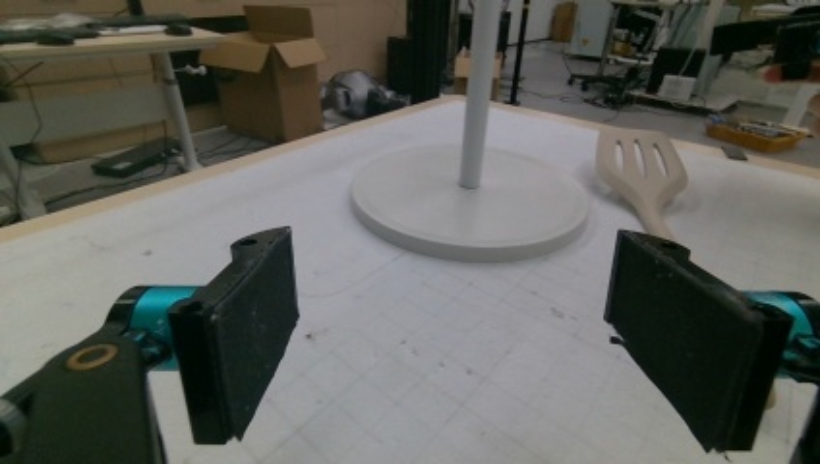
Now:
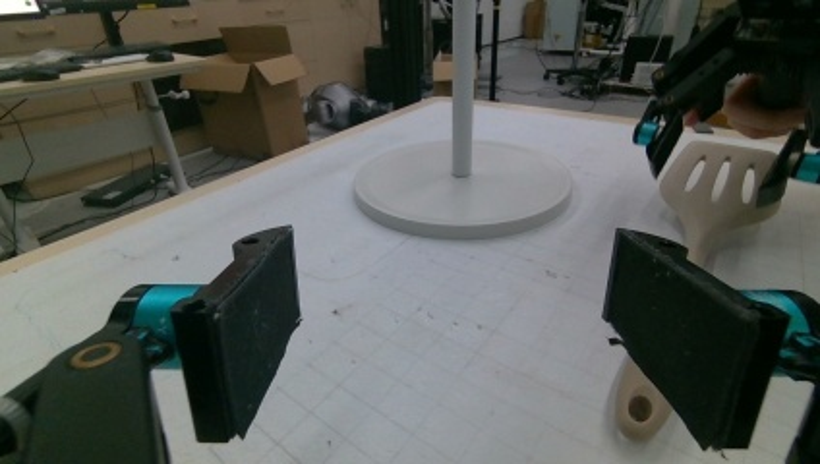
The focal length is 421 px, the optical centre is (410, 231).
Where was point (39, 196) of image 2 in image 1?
[51, 160]
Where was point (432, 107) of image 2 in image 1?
[448, 106]
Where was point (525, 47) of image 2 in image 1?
[551, 49]
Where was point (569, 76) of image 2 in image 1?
[594, 83]
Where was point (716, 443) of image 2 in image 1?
on the gripper
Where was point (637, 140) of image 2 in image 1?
moved
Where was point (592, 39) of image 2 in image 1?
[621, 47]
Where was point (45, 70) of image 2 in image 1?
[61, 34]
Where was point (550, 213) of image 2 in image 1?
[562, 240]
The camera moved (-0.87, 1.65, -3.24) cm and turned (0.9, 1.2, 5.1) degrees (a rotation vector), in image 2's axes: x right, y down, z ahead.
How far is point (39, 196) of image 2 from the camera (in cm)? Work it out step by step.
In image 1: (51, 160)
Lens distortion: small
Without the rotation = (51, 160) rotated by (-0.9, -1.2, -5.1) degrees = (32, 199)
Disparity in x = 32 − 39 = -7 px, too small to triangulate
Depth by eye ≈ 200.3 cm
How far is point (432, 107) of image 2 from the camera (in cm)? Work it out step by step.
In image 1: (448, 106)
Lens distortion: small
Without the rotation = (448, 106) rotated by (-0.9, -1.2, -5.1) degrees = (428, 111)
Disparity in x = 428 − 432 = -4 px, too small to triangulate
Depth by eye ≈ 67.9 cm
